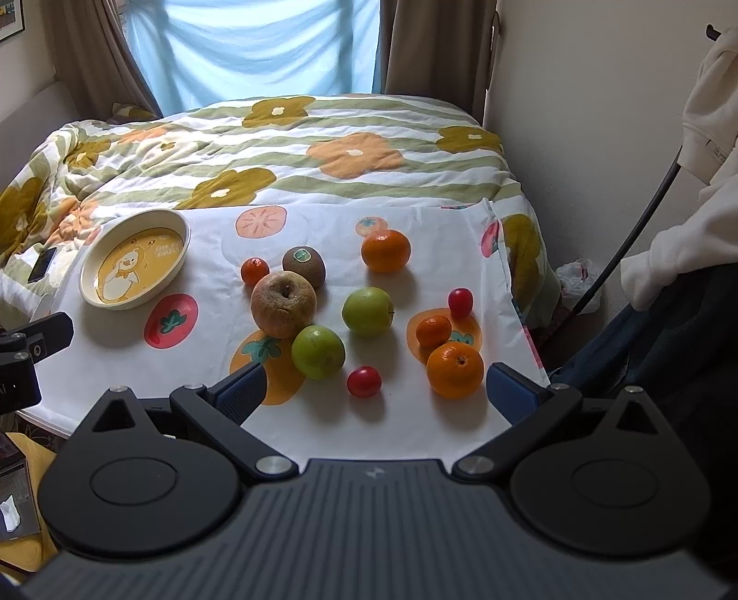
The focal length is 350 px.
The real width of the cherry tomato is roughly 3.5 cm.
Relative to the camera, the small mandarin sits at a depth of 35.8 cm.
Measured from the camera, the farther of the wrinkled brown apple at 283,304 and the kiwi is the kiwi.
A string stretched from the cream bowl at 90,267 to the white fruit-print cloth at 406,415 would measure 50.5 cm.
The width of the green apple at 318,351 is 5.4 cm.
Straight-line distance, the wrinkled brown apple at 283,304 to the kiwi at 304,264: 8.0 cm.
